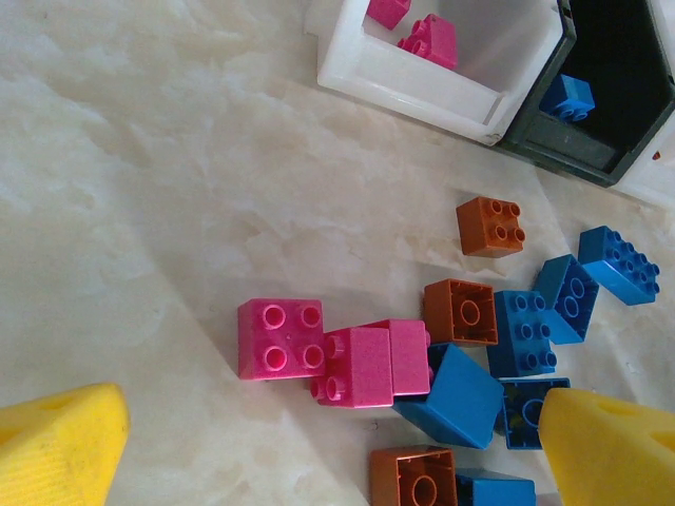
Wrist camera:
> Suppose the pink brick near (280,329) gets towed away from the blue brick near (458,413). Which side of the pink brick near (280,329) is at the front, right or left?
Left.
> If you packed items into a bag while scanning the picture left to right, would the pink brick near (280,329) go in after the magenta-pink brick near (387,16)?
No.
> If the gripper swept sideways toward the blue brick near (458,413), which of its sides, left or right, would the gripper reach first, as seen from the camera?
Left.
> After a pan to centre the glossy white plastic bin near (507,39) that stops halfway, on which side of centre does the glossy white plastic bin near (507,39) remain, right or left?
Right.
> Suppose the glossy white plastic bin near (507,39) gets flicked horizontally so it crosses the whole picture before leaving. Does it go right or left?
Left.
